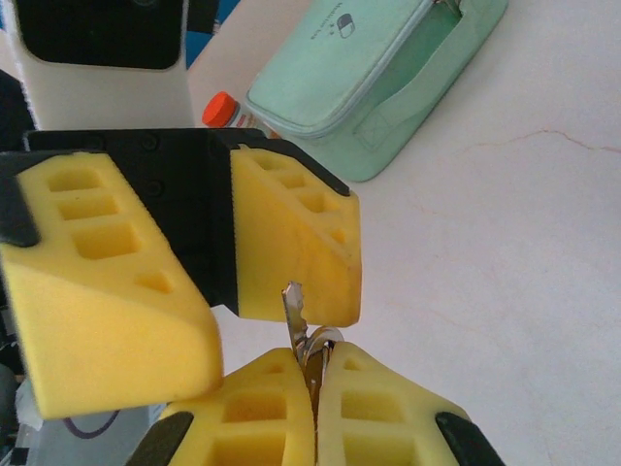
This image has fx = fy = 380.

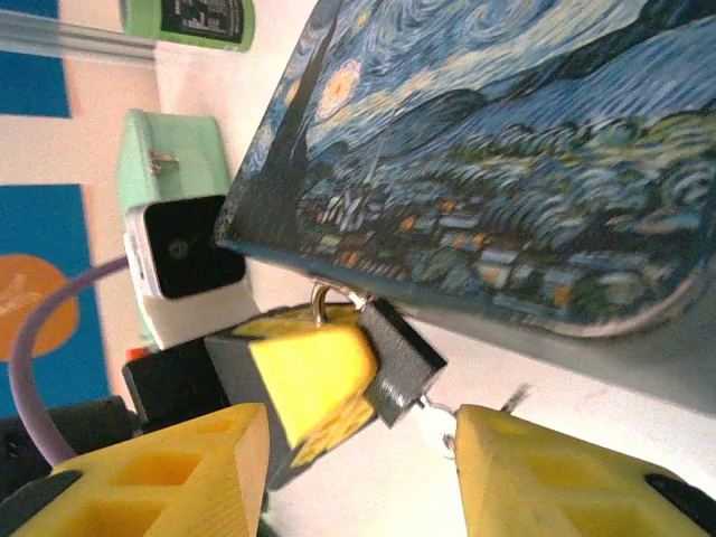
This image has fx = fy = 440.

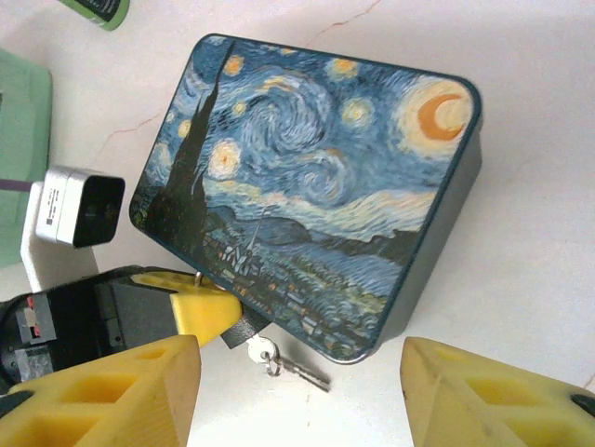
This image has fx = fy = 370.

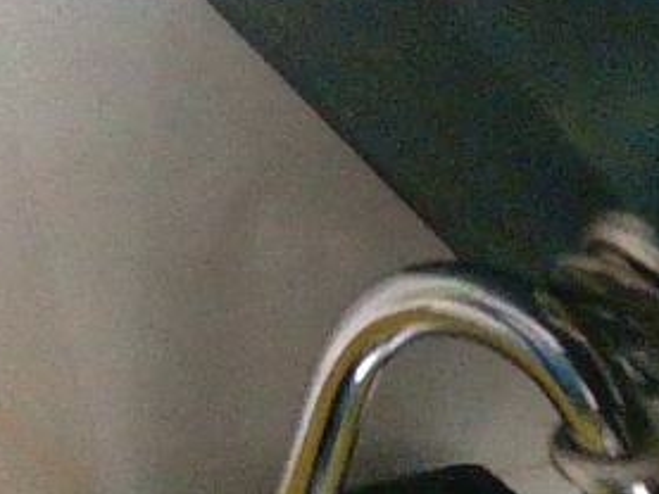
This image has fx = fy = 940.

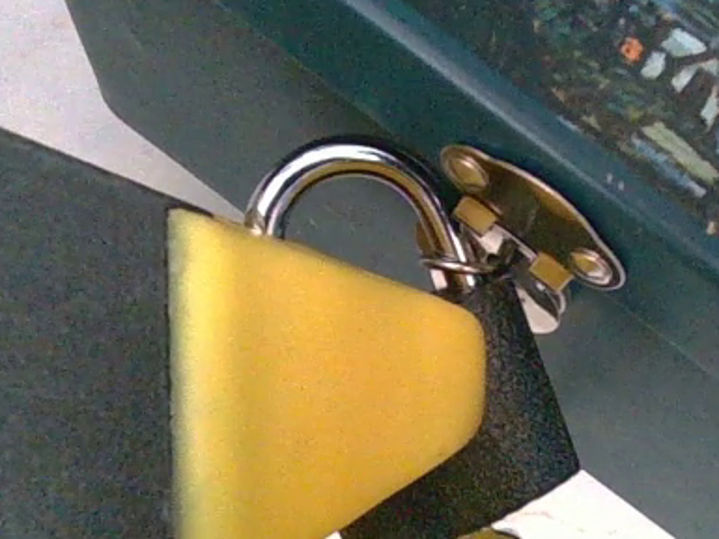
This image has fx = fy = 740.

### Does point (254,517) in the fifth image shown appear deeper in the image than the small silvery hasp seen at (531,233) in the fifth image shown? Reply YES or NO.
NO.

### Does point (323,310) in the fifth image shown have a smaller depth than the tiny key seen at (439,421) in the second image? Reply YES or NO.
YES.

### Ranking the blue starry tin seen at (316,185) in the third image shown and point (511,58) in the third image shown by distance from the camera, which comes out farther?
Point (511,58) in the third image shown.

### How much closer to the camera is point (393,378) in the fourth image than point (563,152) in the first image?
0.184 meters.

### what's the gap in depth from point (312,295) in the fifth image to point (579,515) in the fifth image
Approximately 0.106 meters.

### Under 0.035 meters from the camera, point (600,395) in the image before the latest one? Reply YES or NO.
NO.

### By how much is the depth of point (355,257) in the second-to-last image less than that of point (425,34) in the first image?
0.247 meters.

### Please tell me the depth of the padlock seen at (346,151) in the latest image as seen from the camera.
Approximately 0.095 meters.

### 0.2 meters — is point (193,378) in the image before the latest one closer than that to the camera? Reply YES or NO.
YES.

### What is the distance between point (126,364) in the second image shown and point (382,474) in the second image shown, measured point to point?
Approximately 0.229 meters.

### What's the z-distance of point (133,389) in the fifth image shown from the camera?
Approximately 0.061 meters.

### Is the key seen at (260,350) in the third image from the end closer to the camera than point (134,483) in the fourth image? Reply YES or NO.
NO.

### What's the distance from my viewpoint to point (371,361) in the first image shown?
Approximately 0.084 meters.

